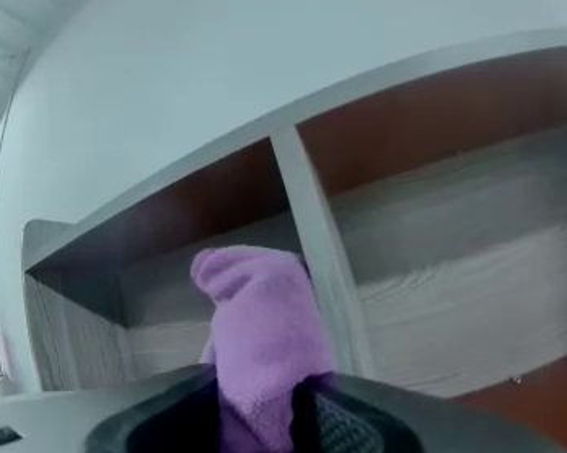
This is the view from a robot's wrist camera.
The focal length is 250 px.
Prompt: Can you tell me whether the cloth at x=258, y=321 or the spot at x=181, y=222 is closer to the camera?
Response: the cloth at x=258, y=321

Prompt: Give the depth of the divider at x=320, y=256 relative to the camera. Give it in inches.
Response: 3.7 in

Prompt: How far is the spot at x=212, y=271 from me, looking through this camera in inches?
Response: 4.0 in

